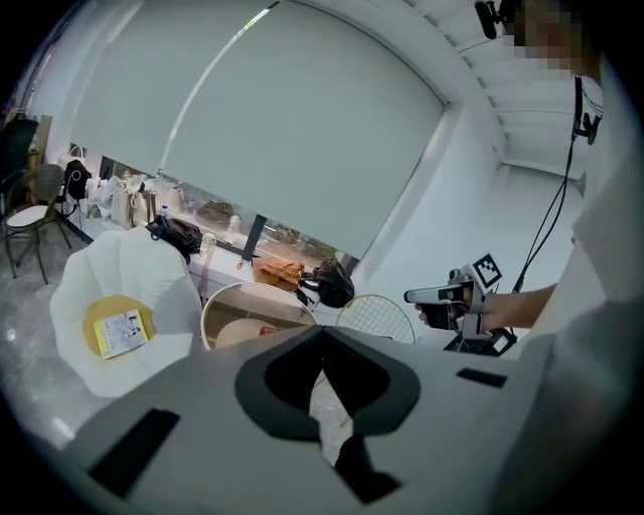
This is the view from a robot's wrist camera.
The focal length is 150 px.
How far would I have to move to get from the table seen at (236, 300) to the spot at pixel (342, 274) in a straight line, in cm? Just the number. 78.4
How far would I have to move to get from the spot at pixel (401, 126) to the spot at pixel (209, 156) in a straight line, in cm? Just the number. 142.2
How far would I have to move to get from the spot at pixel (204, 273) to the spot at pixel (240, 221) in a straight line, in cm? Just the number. 71.3
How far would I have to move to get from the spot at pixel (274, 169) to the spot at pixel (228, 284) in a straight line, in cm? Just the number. 81.7
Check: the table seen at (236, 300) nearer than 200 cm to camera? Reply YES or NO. YES
